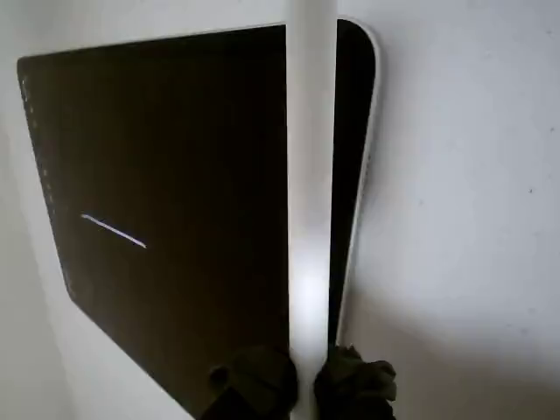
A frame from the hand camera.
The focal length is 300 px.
nearest to cam (the ipad located at x=174, y=131|the surface at x=378, y=55)	The surface at x=378, y=55
the apple pencil located at x=311, y=219 depth (from camera)	7.3 cm
the surface at x=213, y=52 depth estimate	9.4 cm
estimated depth of the surface at x=269, y=96	8.6 cm
which nearer the surface at x=192, y=76 vs the surface at x=488, y=339	The surface at x=488, y=339
the surface at x=390, y=227 / the apple pencil located at x=311, y=219 distance	2.2 cm
the surface at x=390, y=227 z distance from camera	7.8 cm
